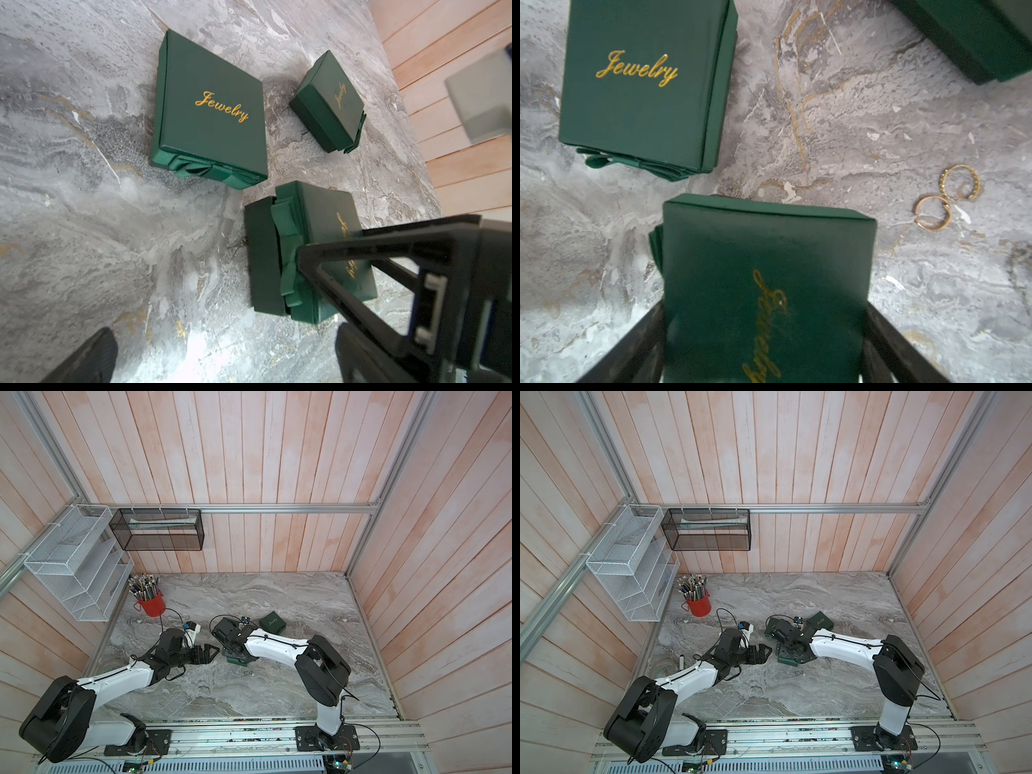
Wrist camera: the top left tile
From the end effector fingertips to the smaller green box at pixel (327,101) it is 0.247 m.
